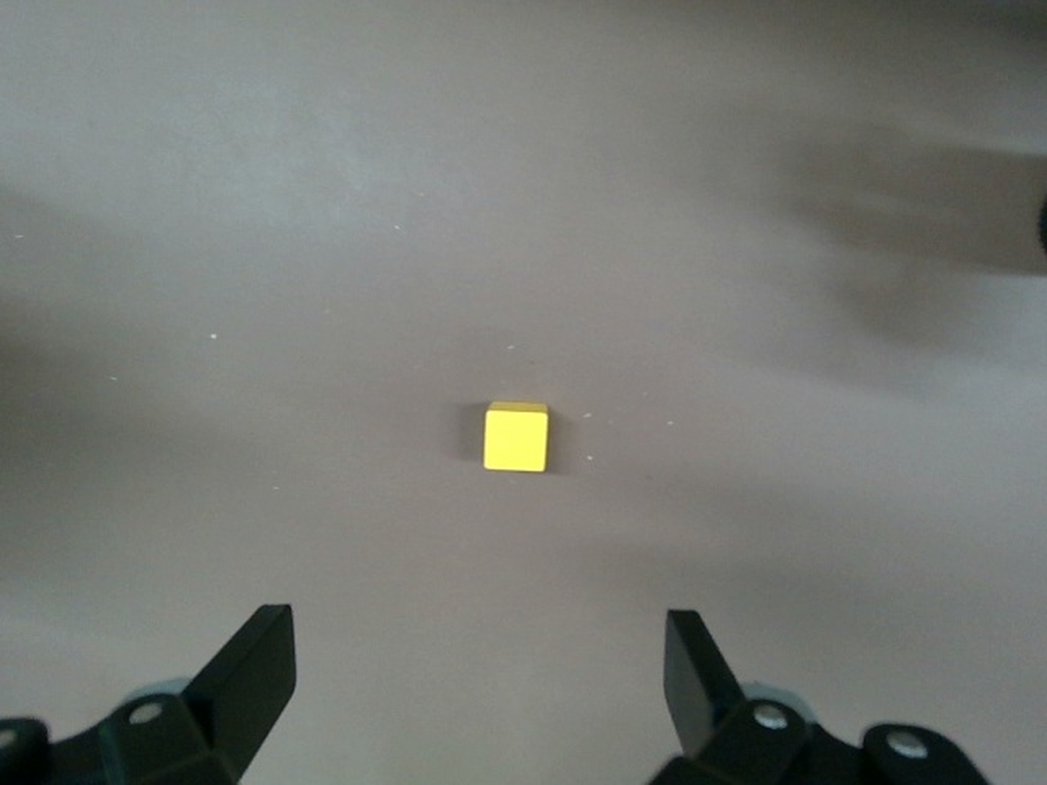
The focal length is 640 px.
Query: Does the yellow block near [517, 426] measure less than 2 centimeters from side to side? Reply YES or NO.
Result: NO
Query: What is the depth value of the yellow block near [517, 426]? I need it in centimeters. Digits only.
Result: 51.4
